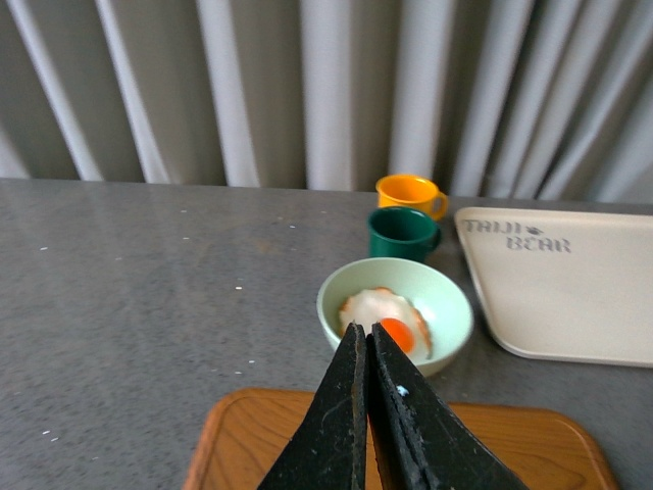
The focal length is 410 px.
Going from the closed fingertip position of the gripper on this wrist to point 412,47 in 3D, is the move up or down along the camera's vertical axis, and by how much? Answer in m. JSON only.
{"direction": "up", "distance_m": 0.277}

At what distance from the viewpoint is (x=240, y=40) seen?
1.650 feet

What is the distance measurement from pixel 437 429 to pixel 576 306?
1.464ft

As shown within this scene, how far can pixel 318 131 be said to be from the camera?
586mm

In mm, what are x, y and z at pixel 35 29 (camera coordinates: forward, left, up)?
(512, 369, 281)

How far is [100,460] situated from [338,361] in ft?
0.97

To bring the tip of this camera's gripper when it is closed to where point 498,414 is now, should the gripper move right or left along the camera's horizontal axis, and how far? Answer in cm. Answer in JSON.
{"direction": "right", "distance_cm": 12.4}

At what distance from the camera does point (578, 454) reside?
28.8 centimetres

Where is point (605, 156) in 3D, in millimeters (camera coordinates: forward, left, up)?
(612, -424, 143)

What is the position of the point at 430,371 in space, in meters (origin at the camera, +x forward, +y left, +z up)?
(0.313, -0.080, -0.093)

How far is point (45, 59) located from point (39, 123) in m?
0.15

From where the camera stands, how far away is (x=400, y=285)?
409mm

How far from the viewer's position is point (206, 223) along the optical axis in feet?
1.85

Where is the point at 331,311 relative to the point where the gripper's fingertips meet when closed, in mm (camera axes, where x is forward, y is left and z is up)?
(263, 4, -33)

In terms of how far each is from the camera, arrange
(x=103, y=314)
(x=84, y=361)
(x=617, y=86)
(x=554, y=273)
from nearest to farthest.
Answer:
1. (x=84, y=361)
2. (x=103, y=314)
3. (x=554, y=273)
4. (x=617, y=86)

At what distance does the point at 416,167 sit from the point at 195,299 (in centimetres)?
36.8

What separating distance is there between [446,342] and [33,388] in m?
0.35

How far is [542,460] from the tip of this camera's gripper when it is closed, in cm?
26.5

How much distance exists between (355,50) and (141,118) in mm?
313

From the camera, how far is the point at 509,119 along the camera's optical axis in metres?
0.57

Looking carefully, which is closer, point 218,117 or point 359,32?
point 359,32

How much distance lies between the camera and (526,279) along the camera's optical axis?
0.47 meters

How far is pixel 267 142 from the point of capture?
2.021 feet

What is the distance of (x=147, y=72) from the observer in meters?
0.54

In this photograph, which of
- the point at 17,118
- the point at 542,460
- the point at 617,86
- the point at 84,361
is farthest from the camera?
the point at 17,118

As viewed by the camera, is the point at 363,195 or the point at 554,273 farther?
the point at 363,195
